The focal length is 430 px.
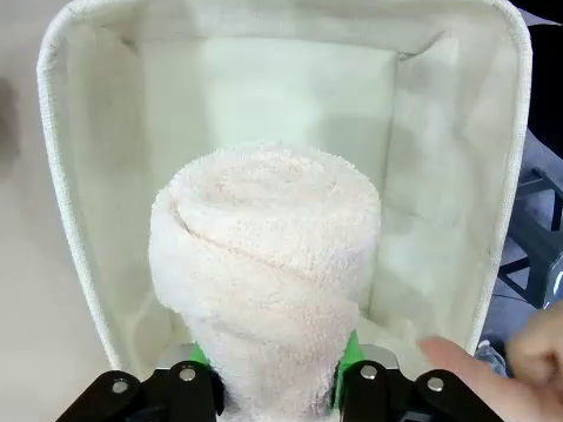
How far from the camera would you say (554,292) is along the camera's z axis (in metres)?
1.050

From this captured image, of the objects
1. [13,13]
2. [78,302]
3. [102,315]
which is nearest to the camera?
[102,315]

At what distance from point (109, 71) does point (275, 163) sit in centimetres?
14.3

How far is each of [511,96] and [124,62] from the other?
218 mm

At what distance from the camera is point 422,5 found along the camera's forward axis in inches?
7.41

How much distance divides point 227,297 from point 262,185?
3.1cm

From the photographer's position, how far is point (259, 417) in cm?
12.0

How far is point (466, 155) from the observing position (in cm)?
24.2

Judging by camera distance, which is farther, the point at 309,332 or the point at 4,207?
the point at 4,207

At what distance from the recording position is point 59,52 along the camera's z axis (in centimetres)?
14.7

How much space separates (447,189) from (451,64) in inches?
3.23

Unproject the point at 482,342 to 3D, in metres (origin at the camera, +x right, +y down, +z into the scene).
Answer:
(0.852, 0.556, 1.617)

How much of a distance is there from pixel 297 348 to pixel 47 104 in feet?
0.434

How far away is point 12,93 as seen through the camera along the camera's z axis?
25.1cm

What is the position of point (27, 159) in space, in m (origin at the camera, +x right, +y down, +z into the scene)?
(-0.186, -0.038, 0.274)

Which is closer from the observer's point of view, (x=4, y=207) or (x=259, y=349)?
(x=259, y=349)

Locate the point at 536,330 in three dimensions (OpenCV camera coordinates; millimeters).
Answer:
(133, 62, 190)

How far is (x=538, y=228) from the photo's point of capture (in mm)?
1101

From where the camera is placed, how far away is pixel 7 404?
0.389 meters

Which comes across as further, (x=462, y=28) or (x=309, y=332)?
(x=462, y=28)

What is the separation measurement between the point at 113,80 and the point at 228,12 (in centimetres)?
7.5

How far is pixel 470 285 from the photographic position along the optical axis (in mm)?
247

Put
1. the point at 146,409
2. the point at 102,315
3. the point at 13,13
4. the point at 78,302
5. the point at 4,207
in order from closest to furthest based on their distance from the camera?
the point at 146,409 → the point at 102,315 → the point at 13,13 → the point at 4,207 → the point at 78,302
